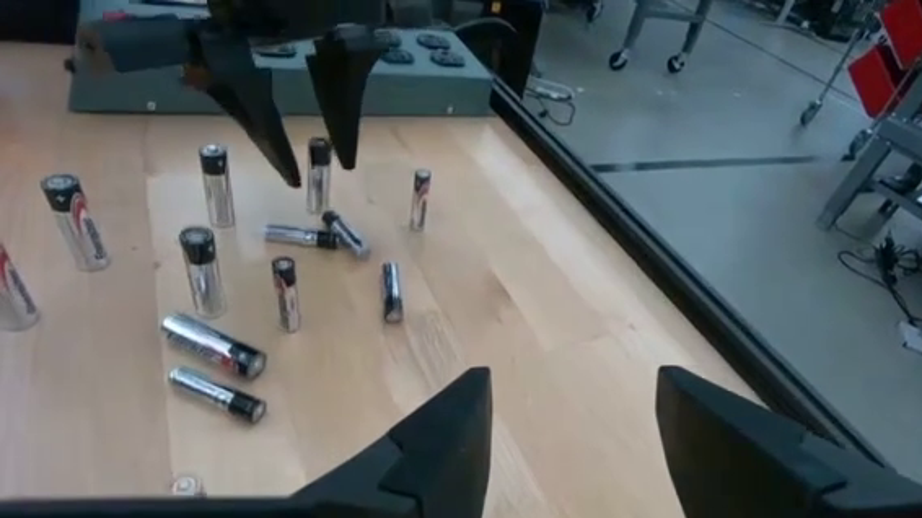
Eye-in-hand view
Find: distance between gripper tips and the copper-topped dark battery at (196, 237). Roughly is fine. about 21 cm
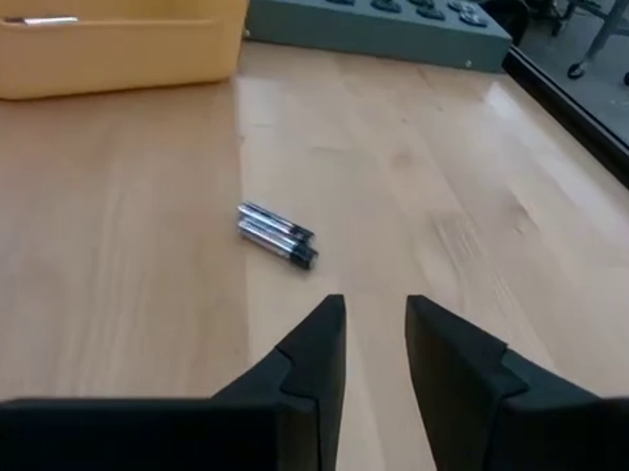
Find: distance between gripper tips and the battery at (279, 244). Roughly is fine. about 11 cm
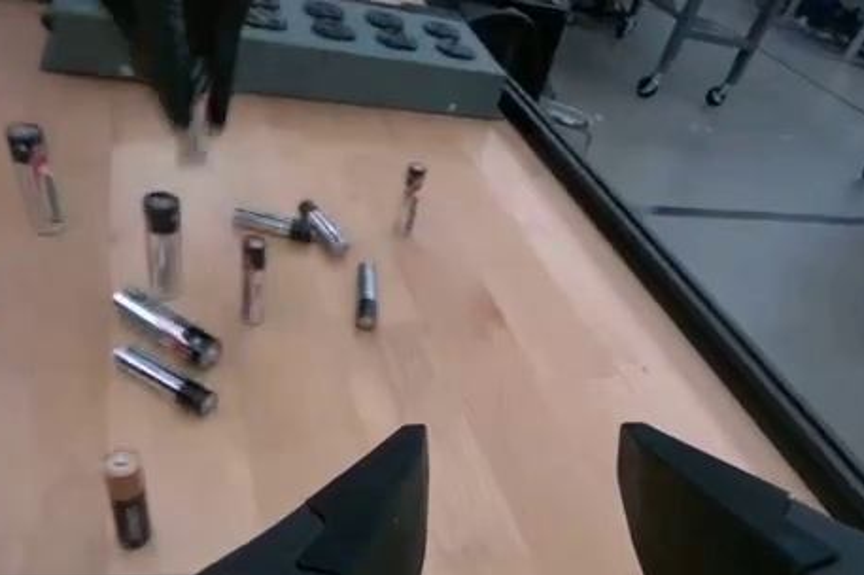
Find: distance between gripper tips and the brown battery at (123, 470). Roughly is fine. about 12 cm
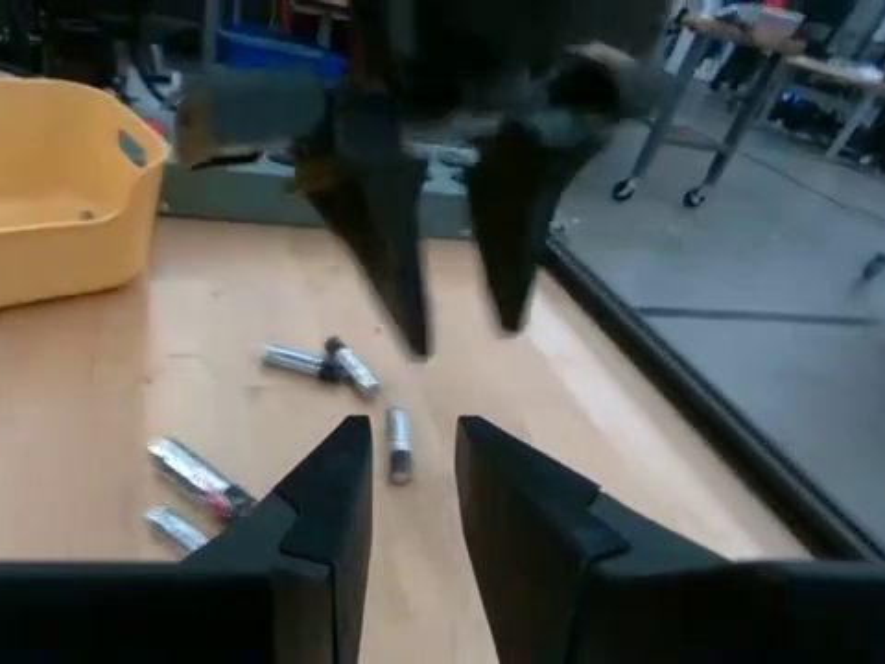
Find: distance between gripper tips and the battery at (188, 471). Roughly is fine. about 15 cm
